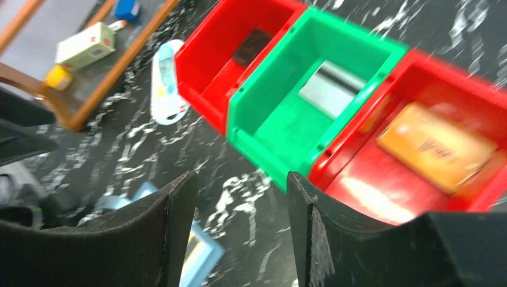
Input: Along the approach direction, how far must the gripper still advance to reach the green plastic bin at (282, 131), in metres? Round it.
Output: 0.15 metres
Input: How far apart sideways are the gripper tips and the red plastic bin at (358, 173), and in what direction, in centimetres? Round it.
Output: 13 centimetres to the right
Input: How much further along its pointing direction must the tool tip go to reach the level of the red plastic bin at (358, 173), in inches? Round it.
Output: 3 inches
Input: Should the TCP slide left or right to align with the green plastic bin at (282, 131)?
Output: right
